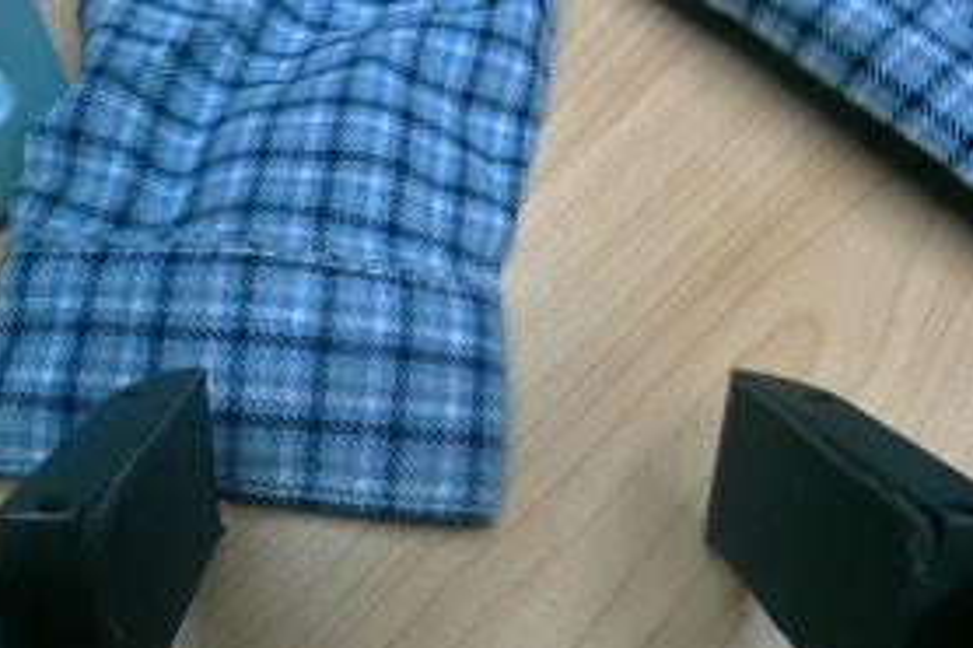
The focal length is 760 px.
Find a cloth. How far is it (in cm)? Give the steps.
Location: (264, 201)
Edge pixels: (10, 214), (502, 262)
Apparent span = sqrt((502 - 10)^2 + (262 - 214)^2) = 494 px
Real span ≈ 7.7 cm
Depth = focal length * real span / apparent span = 760 * 7.7 / 494 = 11.8 cm
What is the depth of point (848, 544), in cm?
6.9
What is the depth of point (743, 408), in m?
0.085
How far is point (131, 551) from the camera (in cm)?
6.9
